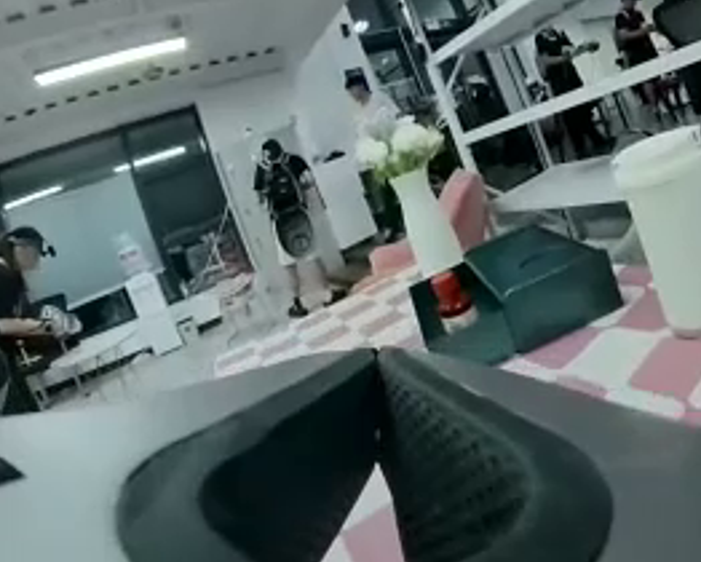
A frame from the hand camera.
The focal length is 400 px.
The distance separating point column 349, row 252 and the box seen at column 555, row 285 is roughly 4.59m.
For the bottle seen at column 445, row 295 versus point column 349, row 252, closer to the camera is the bottle seen at column 445, row 295.
In this photo, of point column 41, row 52 and point column 301, row 6, the one closer to the camera is point column 41, row 52.
Of point column 215, row 252 and the box seen at column 555, row 285, nearest the camera position is the box seen at column 555, row 285.
